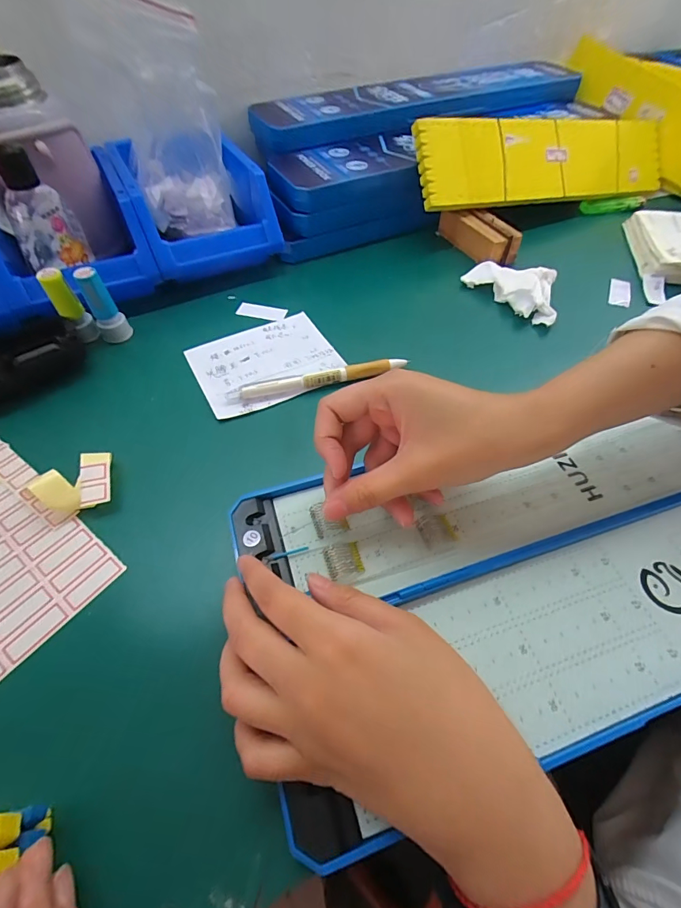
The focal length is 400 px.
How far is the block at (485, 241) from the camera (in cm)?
43.8
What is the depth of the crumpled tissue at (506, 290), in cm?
39.1
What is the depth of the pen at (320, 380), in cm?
32.3
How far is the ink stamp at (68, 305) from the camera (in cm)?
33.7
